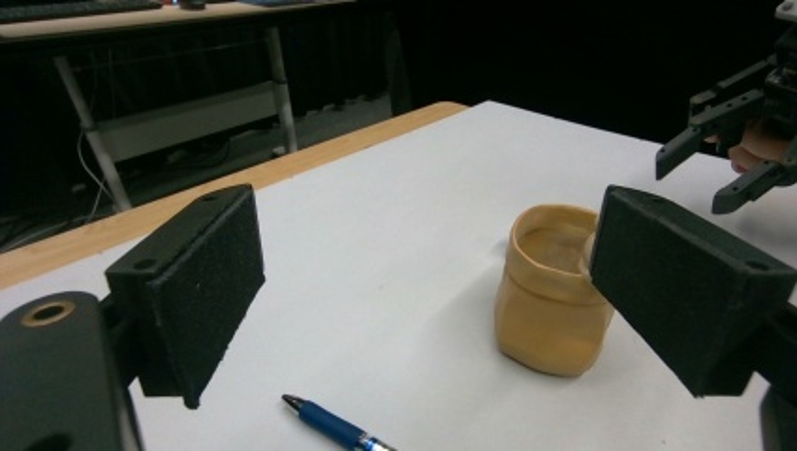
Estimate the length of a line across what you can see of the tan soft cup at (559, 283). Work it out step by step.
Real size ≈ 10.8 cm
Opposite edges: (540, 371), (576, 207)
Apparent size = sqrt((576 - 540)^2 + (371 - 207)^2) = 168 px
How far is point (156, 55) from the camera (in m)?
1.763
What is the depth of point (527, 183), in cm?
45.9
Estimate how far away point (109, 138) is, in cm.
147.3
